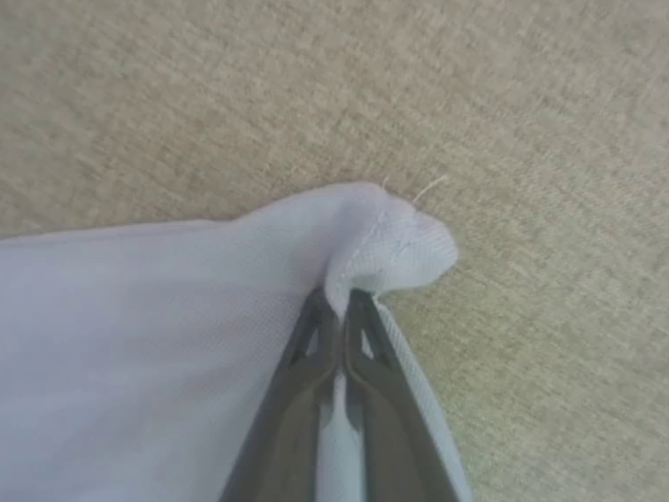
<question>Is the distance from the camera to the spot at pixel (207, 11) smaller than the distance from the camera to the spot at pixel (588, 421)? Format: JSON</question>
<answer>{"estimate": true}</answer>
